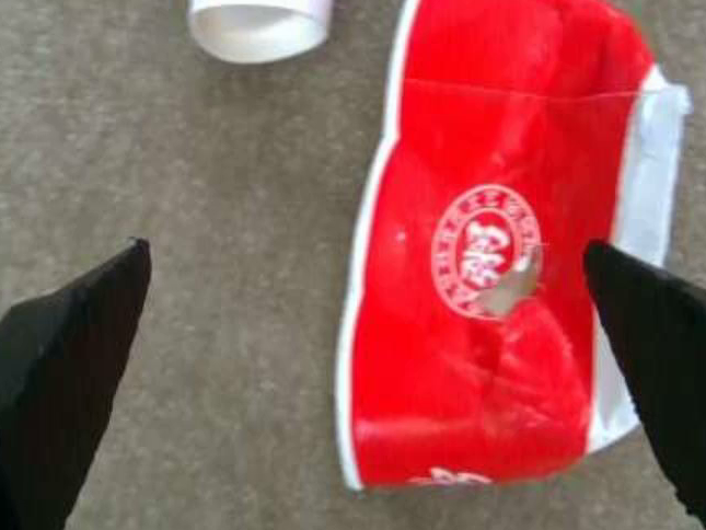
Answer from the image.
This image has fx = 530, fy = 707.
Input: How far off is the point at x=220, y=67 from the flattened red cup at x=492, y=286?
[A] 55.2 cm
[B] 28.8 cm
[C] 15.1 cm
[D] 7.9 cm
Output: C
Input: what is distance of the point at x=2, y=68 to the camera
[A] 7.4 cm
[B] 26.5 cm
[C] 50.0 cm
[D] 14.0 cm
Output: B
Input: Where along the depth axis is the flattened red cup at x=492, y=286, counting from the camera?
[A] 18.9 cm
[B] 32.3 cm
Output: A
